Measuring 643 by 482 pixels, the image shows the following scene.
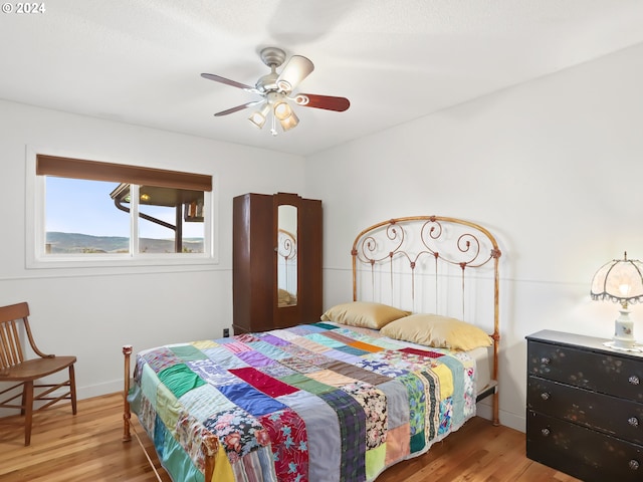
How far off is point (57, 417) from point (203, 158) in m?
2.69

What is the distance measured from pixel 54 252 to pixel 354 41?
3.13 m

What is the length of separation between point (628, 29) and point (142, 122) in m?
3.72

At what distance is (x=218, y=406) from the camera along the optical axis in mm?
1719

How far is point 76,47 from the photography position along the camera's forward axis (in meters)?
2.19

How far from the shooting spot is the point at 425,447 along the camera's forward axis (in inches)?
84.4

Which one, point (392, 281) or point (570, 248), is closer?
point (570, 248)

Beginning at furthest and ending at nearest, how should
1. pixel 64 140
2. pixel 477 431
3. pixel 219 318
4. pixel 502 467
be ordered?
pixel 219 318 → pixel 64 140 → pixel 477 431 → pixel 502 467

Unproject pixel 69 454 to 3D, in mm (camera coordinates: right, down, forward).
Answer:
(-1645, 1396, 2387)

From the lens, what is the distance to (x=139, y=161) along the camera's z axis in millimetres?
3605

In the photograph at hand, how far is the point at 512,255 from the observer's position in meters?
2.77

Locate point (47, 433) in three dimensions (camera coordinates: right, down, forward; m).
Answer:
(-2.00, 1.40, 2.66)

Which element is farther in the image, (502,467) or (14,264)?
(14,264)

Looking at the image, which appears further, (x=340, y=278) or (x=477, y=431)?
(x=340, y=278)

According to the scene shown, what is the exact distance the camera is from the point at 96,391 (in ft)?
11.0

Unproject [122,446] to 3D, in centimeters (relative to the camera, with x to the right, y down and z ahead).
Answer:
(-136, 140, 248)

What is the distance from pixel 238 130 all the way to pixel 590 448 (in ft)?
12.2

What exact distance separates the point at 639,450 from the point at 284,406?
1867 millimetres

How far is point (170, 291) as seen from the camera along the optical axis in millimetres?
3781

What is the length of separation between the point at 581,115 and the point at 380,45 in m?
1.45

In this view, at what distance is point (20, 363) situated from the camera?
2877 mm

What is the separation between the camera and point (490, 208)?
9.52ft

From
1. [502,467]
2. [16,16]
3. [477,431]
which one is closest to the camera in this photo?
[16,16]
